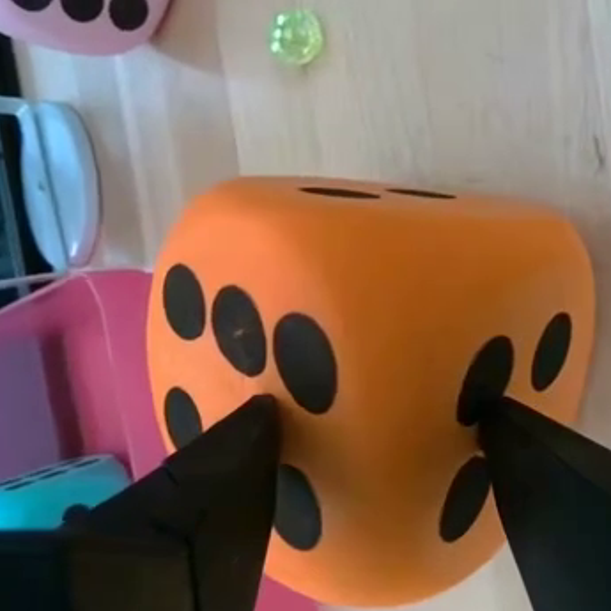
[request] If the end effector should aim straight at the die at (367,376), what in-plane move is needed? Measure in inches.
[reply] 0.1 to the left, then 0.6 up
